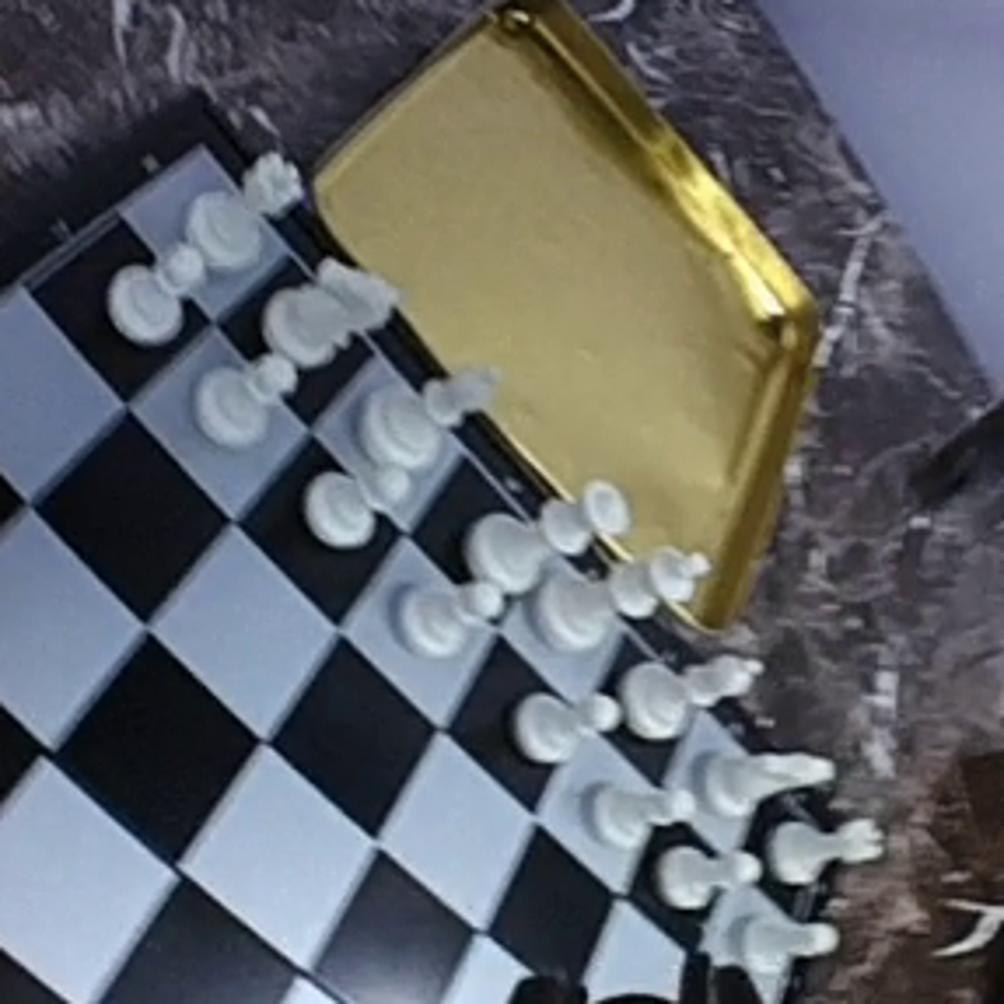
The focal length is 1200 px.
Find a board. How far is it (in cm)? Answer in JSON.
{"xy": [43, 834], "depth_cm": 17.7}
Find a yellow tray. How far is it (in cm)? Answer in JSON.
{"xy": [554, 236], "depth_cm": 37.6}
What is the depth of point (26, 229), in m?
0.22
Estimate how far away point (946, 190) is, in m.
0.67
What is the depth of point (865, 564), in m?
0.44
